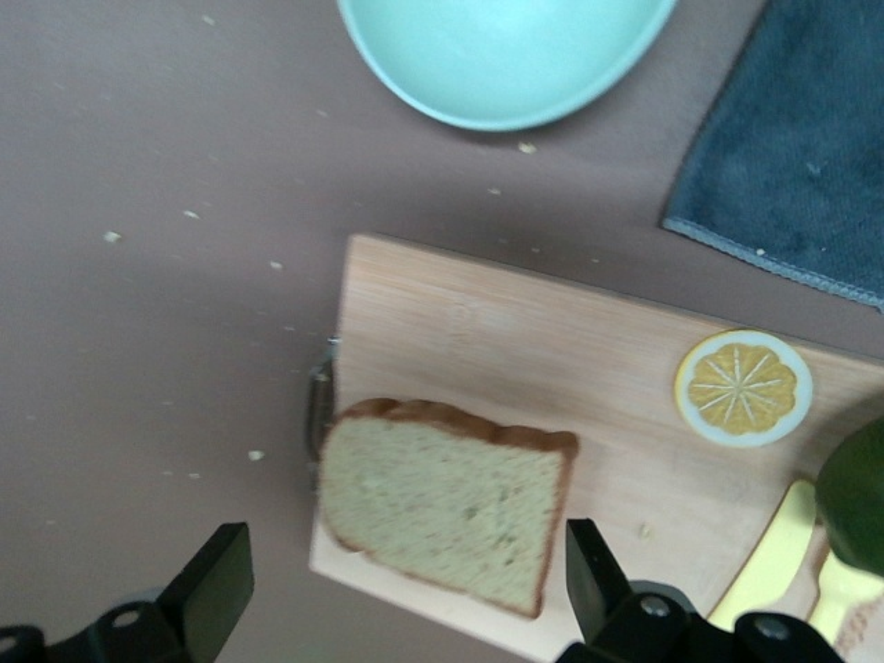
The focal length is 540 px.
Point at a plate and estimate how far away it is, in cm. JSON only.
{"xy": [486, 65], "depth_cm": 23.5}
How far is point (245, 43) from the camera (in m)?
0.284
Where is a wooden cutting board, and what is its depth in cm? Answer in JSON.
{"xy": [507, 344], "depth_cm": 27.7}
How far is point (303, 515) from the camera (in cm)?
37.2
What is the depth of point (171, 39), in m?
0.295
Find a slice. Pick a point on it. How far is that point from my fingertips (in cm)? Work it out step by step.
Where the fingertips would meet: pixel (409, 528), depth ≈ 16.4 cm
Slice: pixel (449, 496), depth ≈ 29.3 cm
Forward = object depth - fingertip depth = 29.3 - 16.4 = 12.9 cm
Right of the fingertips ≈ 1.3 cm
Down from the fingertips ≈ 3.0 cm
Total distance = √(forward² + right² + down²) = √(12.9² + 1.3² + 3.0²) = 13.3 cm
